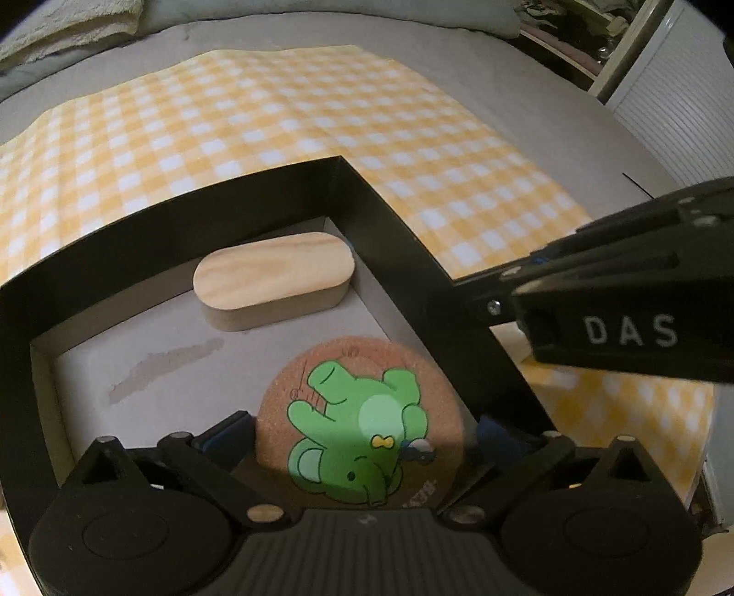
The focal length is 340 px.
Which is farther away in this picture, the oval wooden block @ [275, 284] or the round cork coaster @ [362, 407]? The oval wooden block is more distant.
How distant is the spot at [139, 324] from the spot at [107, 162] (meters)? My estimate is 0.187 metres.
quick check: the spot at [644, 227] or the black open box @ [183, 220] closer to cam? That would be the spot at [644, 227].
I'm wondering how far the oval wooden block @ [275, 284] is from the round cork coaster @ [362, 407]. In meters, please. Straight line: 0.075 metres.
